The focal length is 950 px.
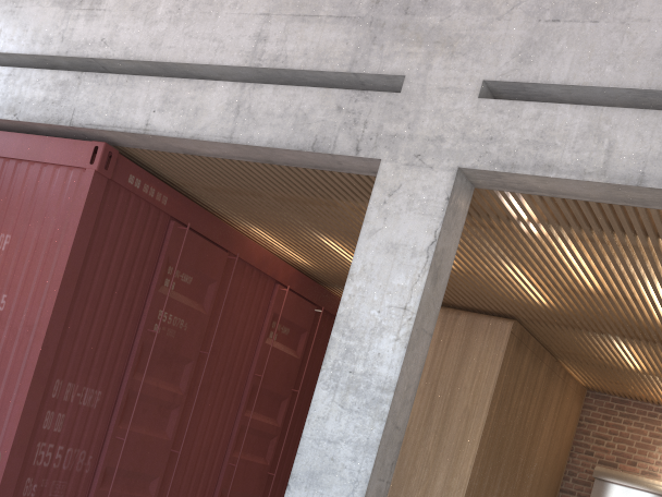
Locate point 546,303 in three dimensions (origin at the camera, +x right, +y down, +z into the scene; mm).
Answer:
(1970, 509, 8855)

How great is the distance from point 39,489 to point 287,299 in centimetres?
363

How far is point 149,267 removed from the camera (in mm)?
8182

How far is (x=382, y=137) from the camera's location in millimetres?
6286

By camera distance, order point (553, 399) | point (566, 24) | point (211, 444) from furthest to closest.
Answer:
point (553, 399) > point (211, 444) > point (566, 24)

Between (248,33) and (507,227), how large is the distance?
7.46 ft

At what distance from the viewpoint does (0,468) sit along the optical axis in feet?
22.9

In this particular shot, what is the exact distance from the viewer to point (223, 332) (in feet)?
30.3

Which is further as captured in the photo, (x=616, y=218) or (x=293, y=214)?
(x=293, y=214)

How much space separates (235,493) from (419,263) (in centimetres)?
484

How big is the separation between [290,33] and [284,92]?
17.0 inches

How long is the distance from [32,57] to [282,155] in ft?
8.67

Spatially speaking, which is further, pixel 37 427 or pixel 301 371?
pixel 301 371

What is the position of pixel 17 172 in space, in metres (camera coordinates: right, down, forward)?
(-2.53, -0.60, 7.85)

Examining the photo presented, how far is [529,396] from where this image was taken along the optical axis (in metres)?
10.6

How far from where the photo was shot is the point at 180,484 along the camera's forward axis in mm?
8936

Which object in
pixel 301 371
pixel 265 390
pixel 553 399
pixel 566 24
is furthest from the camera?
pixel 553 399

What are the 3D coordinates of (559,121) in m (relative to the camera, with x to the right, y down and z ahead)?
(1.32, -0.72, 5.79)

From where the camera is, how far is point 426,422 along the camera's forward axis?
9658mm

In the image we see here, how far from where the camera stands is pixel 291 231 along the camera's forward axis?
8.94 m

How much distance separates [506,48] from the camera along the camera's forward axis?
6.10m

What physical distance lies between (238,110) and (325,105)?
68 cm

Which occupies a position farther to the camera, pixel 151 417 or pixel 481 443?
pixel 481 443
